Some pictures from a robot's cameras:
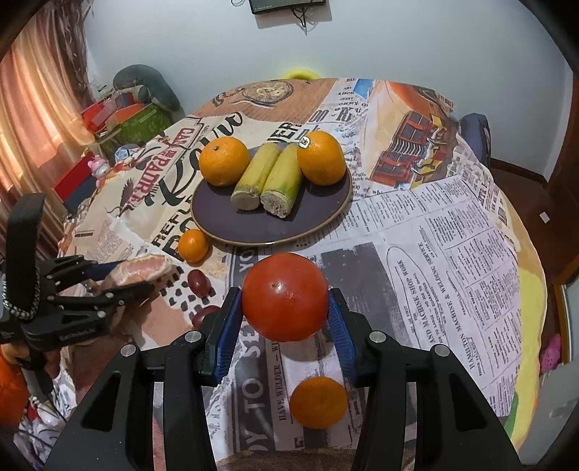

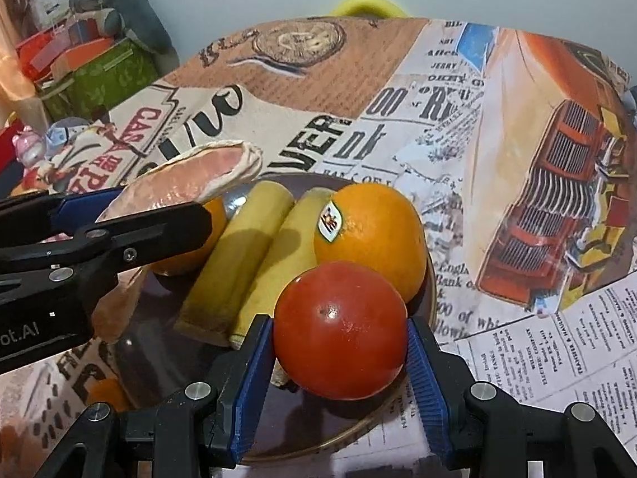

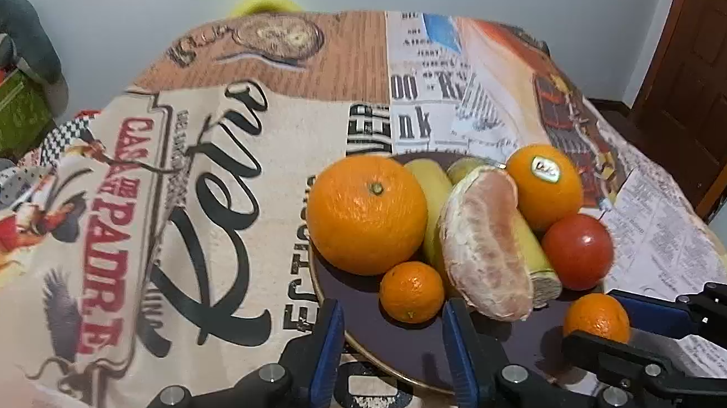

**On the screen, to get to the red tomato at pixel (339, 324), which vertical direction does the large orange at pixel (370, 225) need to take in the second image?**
down

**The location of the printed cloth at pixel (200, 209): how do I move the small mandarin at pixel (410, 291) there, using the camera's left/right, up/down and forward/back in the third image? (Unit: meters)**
left by 0.147 / up by 0.044 / forward by 0.049

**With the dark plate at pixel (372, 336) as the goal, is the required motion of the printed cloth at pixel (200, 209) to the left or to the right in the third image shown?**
right

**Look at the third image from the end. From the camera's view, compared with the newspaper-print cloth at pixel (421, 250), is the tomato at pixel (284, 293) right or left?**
left

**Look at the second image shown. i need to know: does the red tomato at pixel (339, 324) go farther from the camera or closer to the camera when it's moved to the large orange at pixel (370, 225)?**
farther

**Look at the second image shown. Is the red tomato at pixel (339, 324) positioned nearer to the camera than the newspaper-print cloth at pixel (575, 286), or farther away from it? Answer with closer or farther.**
closer

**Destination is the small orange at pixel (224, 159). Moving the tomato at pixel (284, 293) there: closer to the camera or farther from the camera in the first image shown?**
farther

